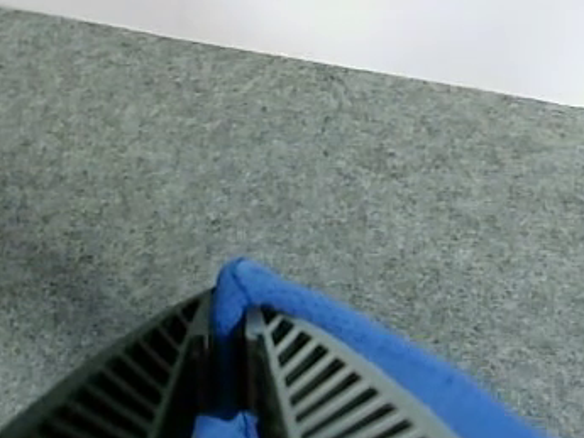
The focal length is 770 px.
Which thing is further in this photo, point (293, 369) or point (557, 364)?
point (557, 364)

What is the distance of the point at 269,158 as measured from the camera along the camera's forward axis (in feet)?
1.359

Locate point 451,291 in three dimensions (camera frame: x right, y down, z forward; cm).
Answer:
(8.0, 3.6, 39.4)

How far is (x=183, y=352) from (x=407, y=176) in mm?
314

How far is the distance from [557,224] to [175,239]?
0.663 ft

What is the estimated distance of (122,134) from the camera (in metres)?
0.407

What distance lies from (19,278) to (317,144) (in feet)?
0.558

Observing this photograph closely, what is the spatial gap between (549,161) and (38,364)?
0.948 feet

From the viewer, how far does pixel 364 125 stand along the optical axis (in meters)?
0.429

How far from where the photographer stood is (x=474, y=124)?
437 millimetres

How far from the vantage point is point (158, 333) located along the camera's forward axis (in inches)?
4.80

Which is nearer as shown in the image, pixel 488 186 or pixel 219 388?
pixel 219 388

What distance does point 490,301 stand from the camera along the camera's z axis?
395mm

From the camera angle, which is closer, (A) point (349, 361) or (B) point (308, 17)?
(A) point (349, 361)

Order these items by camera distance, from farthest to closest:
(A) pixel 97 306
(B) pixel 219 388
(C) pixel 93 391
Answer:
(A) pixel 97 306
(B) pixel 219 388
(C) pixel 93 391

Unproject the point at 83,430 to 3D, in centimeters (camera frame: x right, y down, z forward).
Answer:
(-2.6, 2.7, 9.7)

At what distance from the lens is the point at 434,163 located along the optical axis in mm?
425

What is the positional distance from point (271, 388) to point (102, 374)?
24 mm

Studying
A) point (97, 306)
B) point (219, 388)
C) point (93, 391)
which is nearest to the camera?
point (93, 391)

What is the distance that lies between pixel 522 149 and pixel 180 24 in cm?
20.7

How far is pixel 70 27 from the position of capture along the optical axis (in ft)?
1.404

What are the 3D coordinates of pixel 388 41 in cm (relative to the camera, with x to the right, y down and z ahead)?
(5.5, -10.2, 44.1)

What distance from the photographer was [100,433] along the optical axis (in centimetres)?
9.7
